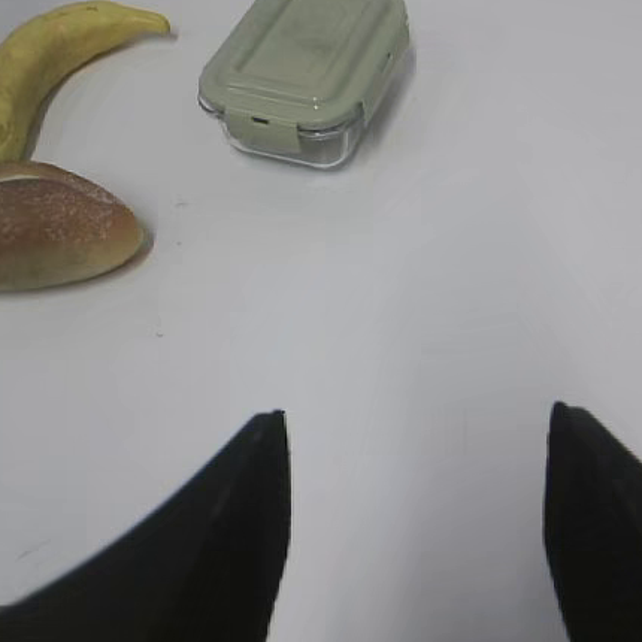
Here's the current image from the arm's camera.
Give the horizontal offset in the image from the fingertips to the lunch box at x=305, y=67.
a. 6.0 cm to the left
b. 6.0 cm to the right
Answer: a. 6.0 cm to the left
Work out how far the lunch box at x=305, y=67 is from the camera's viewpoint.
a. 24.8 cm
b. 7.9 cm
c. 14.0 cm
d. 43.8 cm
Answer: d. 43.8 cm
Point the gripper at the lunch box at x=305, y=67: going by the camera picture, up or down?
a. down
b. up
Answer: b. up
